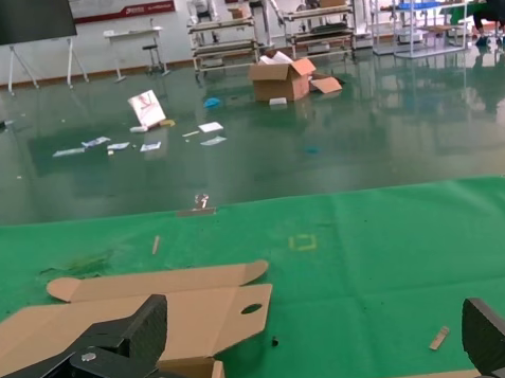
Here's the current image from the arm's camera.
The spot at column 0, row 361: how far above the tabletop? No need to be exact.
38 mm
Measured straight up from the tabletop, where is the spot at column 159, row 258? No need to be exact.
0 mm
